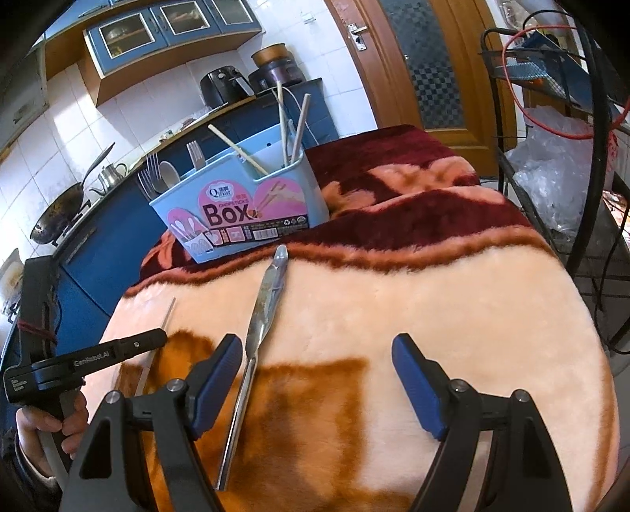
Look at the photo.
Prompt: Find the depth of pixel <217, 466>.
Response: roughly 4.0 inches

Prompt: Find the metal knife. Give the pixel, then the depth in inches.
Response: <260, 311>, 7.0 inches

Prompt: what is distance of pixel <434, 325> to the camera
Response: roughly 4.9 inches

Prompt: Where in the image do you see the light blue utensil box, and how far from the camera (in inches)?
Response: <240, 215>, 9.3 inches

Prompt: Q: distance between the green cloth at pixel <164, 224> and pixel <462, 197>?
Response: not found

